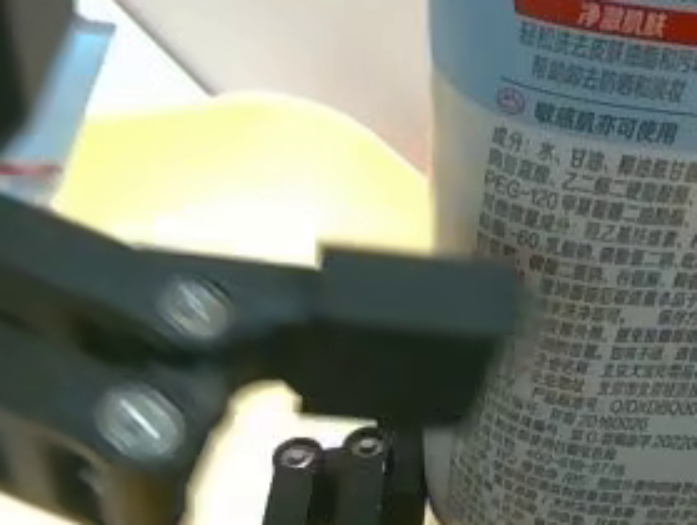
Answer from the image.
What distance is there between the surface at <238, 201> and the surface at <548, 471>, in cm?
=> 41.8 cm
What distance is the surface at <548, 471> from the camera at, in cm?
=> 12.0 cm
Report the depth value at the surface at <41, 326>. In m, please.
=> 0.082 m
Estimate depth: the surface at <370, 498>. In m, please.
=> 0.145 m
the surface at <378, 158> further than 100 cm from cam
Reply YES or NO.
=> NO
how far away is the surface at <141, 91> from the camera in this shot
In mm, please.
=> 626 mm
